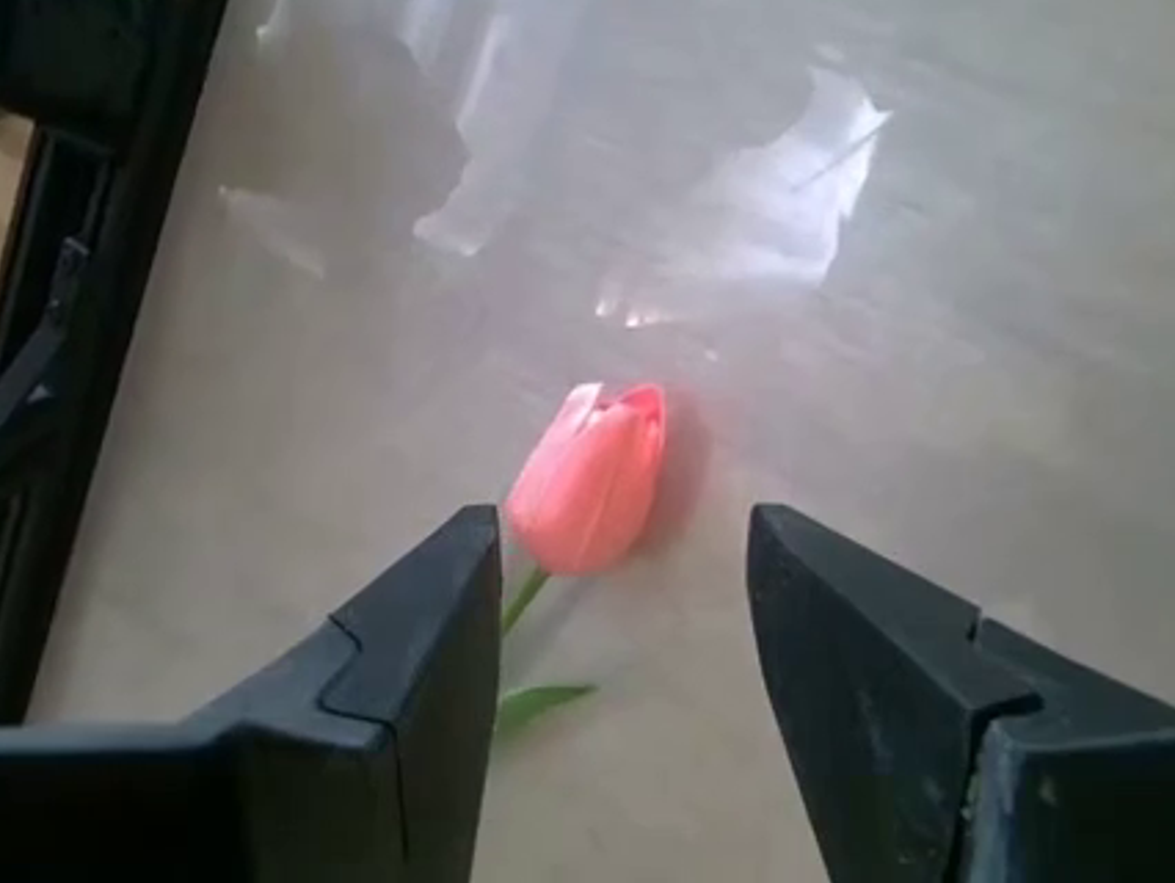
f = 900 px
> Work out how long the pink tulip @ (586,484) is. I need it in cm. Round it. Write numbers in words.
five centimetres
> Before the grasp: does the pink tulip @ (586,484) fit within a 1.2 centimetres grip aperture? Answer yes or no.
no
